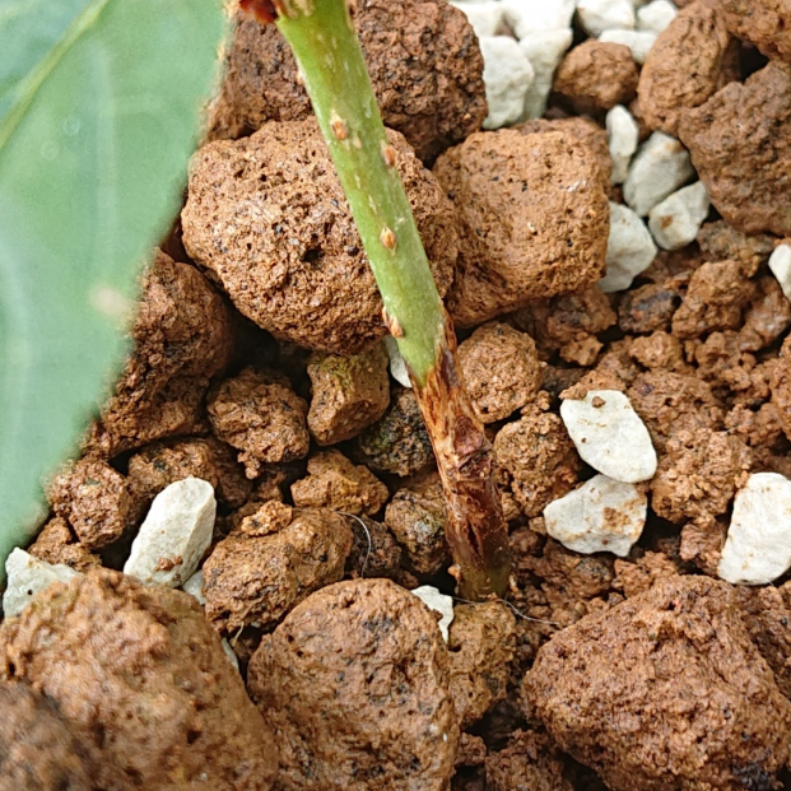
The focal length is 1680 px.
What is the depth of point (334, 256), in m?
0.11
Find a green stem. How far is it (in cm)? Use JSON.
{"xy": [401, 271], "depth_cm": 9.6}
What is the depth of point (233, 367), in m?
0.12
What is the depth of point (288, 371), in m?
0.12
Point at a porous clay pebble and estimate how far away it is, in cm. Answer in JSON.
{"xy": [358, 708], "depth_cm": 9.7}
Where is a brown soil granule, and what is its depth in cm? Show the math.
Pixel: (395, 59)
Endpoints: (224, 77), (482, 61)
Apparent size = sqrt((482 - 224)^2 + (77 - 61)^2) = 258 px
True size ≈ 1.8 cm
Depth = focal length * true size / apparent size = 1680 * 1.8 / 258 = 11.7 cm
